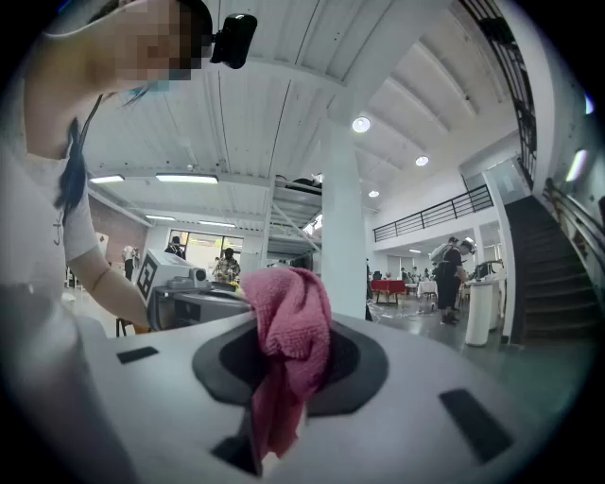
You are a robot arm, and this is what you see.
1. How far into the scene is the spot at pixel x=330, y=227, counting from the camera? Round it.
40 in
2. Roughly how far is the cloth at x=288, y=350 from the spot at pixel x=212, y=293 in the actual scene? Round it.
7 in
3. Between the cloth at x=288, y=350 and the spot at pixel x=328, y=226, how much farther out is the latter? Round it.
38 in
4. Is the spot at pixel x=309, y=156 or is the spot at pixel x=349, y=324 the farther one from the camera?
the spot at pixel x=309, y=156
